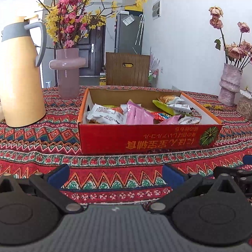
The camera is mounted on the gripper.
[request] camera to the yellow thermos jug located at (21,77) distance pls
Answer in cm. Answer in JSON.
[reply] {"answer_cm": 27.8}
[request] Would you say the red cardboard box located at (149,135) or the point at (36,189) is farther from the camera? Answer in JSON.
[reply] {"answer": "red cardboard box located at (149,135)"}
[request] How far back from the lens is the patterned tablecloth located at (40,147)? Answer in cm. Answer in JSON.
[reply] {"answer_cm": 26.5}
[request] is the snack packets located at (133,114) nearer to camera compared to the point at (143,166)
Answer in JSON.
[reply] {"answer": false}
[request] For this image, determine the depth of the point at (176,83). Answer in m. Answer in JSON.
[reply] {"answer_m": 1.570}
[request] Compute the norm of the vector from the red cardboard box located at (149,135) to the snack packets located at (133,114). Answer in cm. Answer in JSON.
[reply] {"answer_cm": 6.0}
